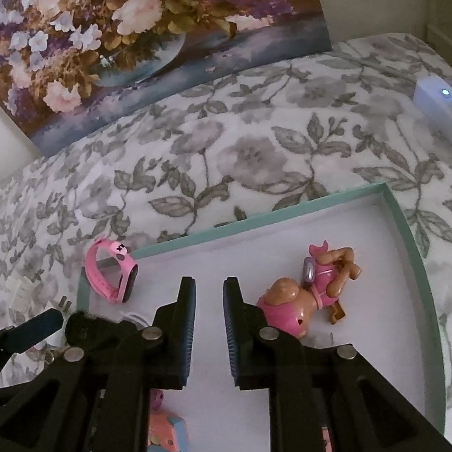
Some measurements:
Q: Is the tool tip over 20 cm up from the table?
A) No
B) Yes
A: A) No
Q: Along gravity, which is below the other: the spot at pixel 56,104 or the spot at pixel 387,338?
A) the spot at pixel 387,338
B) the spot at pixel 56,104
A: A) the spot at pixel 387,338
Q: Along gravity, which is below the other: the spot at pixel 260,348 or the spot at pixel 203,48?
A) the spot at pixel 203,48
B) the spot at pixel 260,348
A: A) the spot at pixel 203,48
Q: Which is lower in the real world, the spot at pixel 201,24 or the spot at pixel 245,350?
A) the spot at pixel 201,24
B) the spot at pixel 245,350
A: A) the spot at pixel 201,24
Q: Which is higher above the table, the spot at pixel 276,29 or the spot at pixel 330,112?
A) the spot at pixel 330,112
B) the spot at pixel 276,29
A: B) the spot at pixel 276,29
